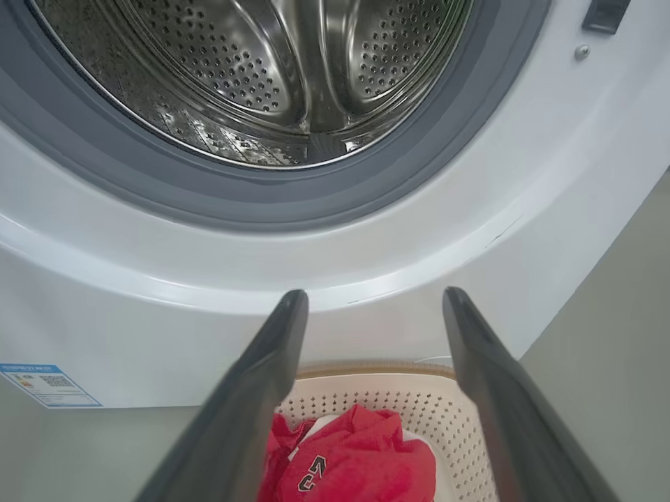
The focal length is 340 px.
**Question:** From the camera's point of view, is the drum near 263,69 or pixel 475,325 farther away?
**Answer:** drum near 263,69

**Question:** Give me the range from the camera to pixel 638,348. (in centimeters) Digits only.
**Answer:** 55.5

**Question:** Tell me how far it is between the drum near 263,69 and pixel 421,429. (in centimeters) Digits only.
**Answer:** 58.1

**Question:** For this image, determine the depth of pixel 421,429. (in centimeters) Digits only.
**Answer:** 43.0

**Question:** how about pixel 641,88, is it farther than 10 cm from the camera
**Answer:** yep

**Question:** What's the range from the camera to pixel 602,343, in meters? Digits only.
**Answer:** 0.563

